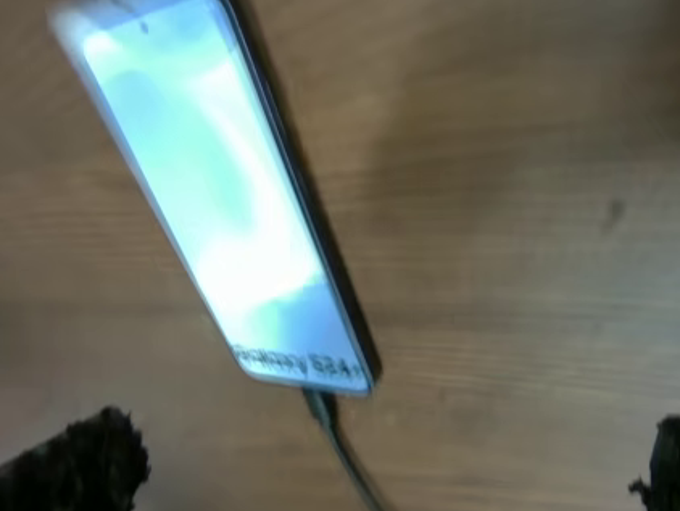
Query: How far does the phone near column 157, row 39 lie from the point of view of this shot?
Result: 0.160 m
Query: Lateral offset direction of the phone relative to the TCP: left or right?
Result: left
Query: Measure how far the phone sits above or below the gripper's centerline in the wrist view.
Result: up: 0.064 m
